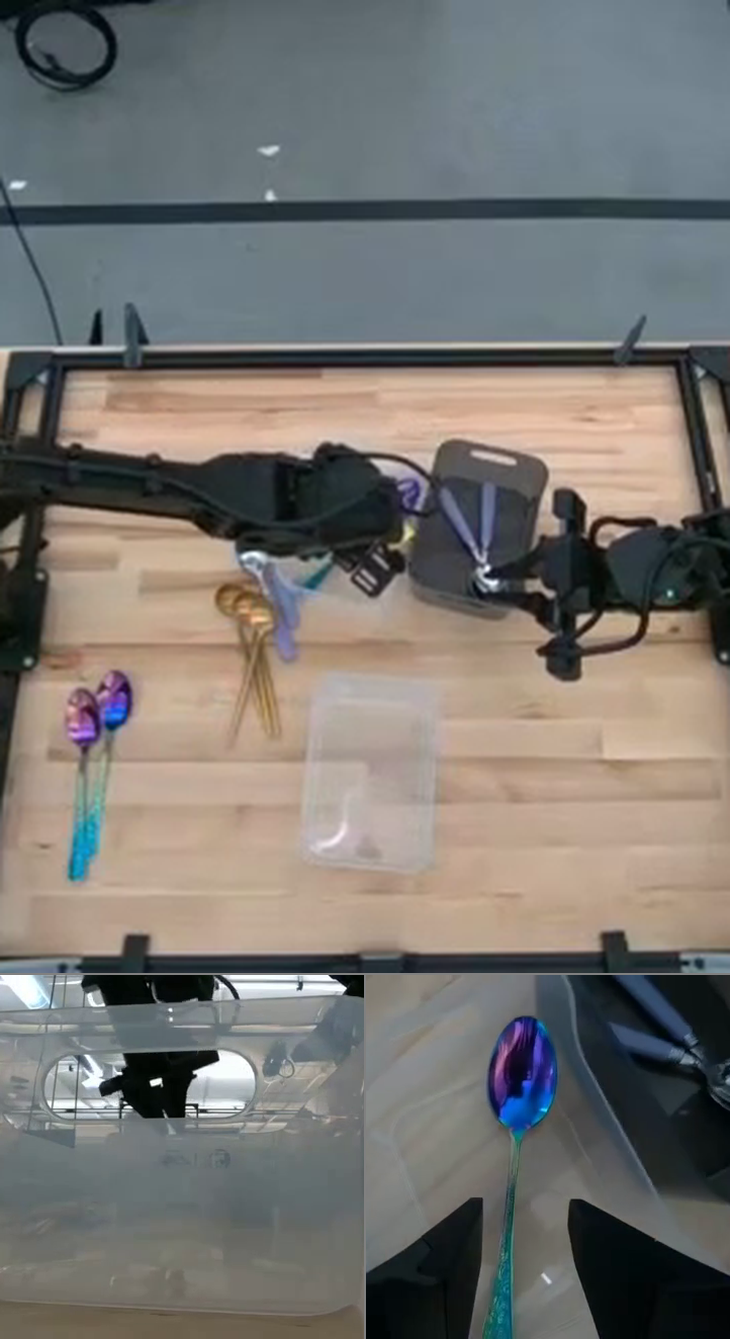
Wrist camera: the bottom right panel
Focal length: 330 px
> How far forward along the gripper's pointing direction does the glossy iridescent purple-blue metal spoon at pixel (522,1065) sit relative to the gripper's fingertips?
97 mm
